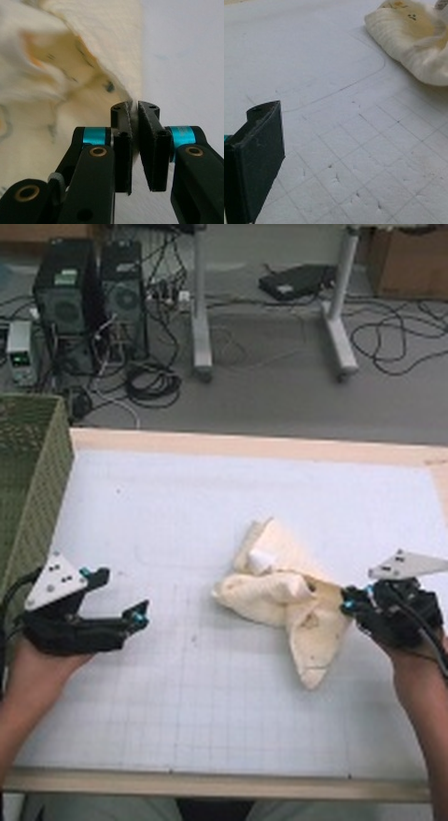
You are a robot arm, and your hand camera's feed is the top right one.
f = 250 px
Need depth of the surface at (288, 196) from the camera. Answer: 14.7 centimetres
What's the distance to the surface at (284, 186) from the camera position? Answer: 15.1 centimetres
I'm trying to figure out if the surface at (242, 206) or the surface at (310, 124) is closer to the camera. Which? Answer: the surface at (242, 206)
Tell me the distance from the viewpoint to the surface at (319, 132). Answer: 18.4 centimetres
Compute the norm of the vector from the surface at (317, 118) to the surface at (319, 132). Answer: 1.4 centimetres
please estimate depth for the surface at (385, 114) Answer: 20.0 centimetres
